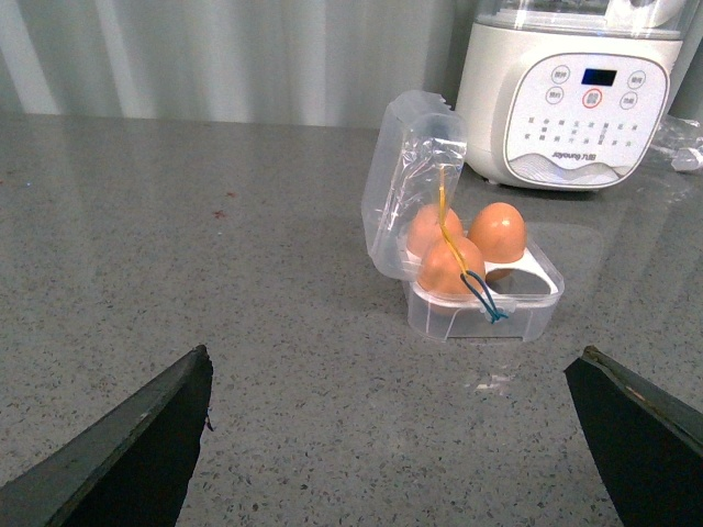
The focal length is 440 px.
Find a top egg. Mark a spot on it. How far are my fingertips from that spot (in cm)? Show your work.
Where the fingertips would meet: at (389, 362), depth ≈ 10.2 cm
Top egg: at (499, 231), depth ≈ 29.6 cm
Forward = object depth - fingertip depth = 29.6 - 10.2 = 19.4 cm
Right of the fingertips ≈ 9.1 cm
Down from the fingertips ≈ -4.8 cm
Straight-line distance = sqrt(forward^2 + right^2 + down^2) = sqrt(19.4^2 + 9.1^2 + (-4.8)^2) = 22.0 cm
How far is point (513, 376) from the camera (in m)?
0.255
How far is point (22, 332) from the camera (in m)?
0.268
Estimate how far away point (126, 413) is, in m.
0.076
